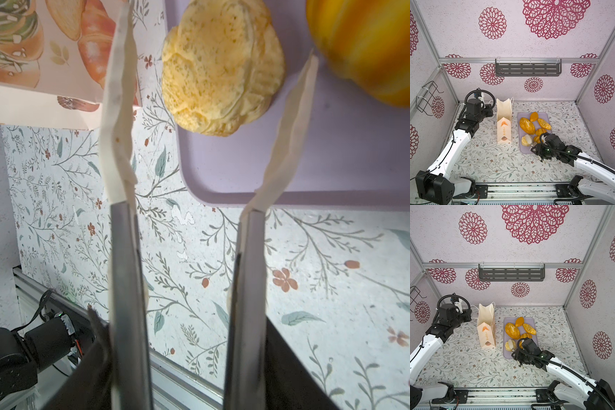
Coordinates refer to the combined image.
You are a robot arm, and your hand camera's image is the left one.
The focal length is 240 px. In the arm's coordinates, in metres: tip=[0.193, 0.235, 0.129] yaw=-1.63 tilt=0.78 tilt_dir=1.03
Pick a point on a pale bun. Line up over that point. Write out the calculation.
Pale bun: pixel (221, 72)
Spot straight below the gripper: (289, 244)
Offset right in the picture ≈ -0.023 m
Offset up in the picture ≈ 0.106 m
Picture right, in the arm's axes = (cos(yaw), sin(yaw)) = (cos(-1.63), sin(-1.63)) = (-0.059, -0.998)
Picture up, in the arm's axes = (-sin(yaw), cos(yaw)) = (0.998, -0.059)
Move = offset right * picture right + offset up * picture up = -0.023 * (-0.059, -0.998) + 0.106 * (0.998, -0.059) = (0.107, 0.017) m
Goal = tip + move = (0.193, 0.235) + (0.107, 0.017) = (0.300, 0.252) m
Length of the move = sqrt(0.107^2 + 0.017^2) = 0.108 m
Lined up before the move (within 0.02 m)? 0.108 >= 0.02, so no
